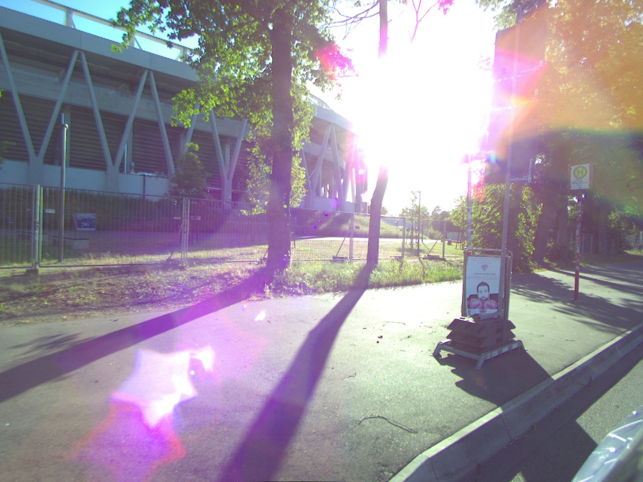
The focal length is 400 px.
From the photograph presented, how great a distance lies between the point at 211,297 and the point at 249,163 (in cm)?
363

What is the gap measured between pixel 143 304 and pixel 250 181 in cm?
385

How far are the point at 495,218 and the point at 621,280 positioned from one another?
509 cm

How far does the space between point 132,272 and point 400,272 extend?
22.5 ft

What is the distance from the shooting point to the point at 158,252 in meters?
15.9

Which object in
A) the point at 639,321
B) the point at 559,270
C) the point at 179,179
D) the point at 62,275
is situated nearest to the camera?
the point at 639,321

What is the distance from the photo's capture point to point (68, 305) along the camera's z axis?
19.8 ft

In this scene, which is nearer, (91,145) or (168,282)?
(168,282)

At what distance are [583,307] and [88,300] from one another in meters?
9.12

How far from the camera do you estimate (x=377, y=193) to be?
42.3 ft

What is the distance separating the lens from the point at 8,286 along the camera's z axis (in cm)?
666

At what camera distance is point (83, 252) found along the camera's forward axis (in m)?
14.3

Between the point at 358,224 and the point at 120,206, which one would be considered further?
the point at 120,206

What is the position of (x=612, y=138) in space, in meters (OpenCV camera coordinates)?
(12.30, -4.18, 17.56)

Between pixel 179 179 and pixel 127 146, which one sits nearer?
pixel 179 179

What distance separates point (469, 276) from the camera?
19.2ft

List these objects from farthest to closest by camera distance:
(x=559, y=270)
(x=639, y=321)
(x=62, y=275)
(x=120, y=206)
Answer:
1. (x=120, y=206)
2. (x=559, y=270)
3. (x=62, y=275)
4. (x=639, y=321)

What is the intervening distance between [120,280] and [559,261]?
67.8ft

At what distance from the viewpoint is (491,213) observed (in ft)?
56.7

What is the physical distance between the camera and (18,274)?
8.53 metres

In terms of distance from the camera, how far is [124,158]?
2225 inches

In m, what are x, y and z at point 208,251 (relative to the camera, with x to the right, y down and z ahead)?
(-5.11, 0.45, 17.78)

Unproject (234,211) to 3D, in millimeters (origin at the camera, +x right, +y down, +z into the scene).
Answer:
(-12269, -4012, 55332)
